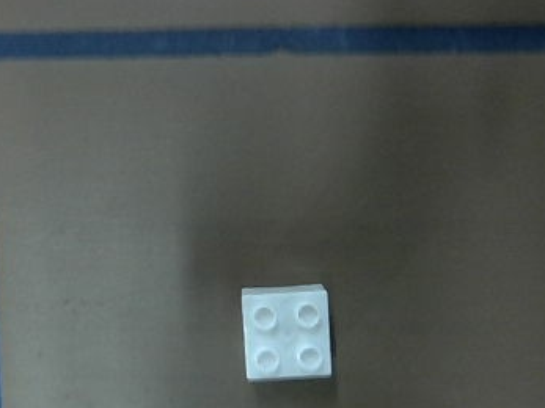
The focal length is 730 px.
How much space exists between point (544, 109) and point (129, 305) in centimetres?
16.3

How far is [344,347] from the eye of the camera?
0.265m

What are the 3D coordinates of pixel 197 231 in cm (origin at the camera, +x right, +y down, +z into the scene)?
(-2.7, 1.0, 25.9)

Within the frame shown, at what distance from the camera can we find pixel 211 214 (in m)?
0.258

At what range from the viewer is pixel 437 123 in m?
0.261

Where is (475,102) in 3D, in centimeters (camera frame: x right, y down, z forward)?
(7.1, -3.5, 26.2)

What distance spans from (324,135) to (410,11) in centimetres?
5.2

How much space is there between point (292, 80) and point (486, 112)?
0.069 m

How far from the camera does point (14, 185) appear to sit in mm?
258

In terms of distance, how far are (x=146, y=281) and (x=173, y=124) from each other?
57 mm

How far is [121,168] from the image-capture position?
0.846ft

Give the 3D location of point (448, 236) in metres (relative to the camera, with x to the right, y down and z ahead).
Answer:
(0.063, 0.012, 0.261)

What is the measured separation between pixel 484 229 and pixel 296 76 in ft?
0.283

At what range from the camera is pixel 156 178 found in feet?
0.846

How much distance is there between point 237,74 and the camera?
26.1cm

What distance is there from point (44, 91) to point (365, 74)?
0.371 ft

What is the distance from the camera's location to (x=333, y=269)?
0.261 metres

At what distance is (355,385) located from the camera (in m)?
0.265
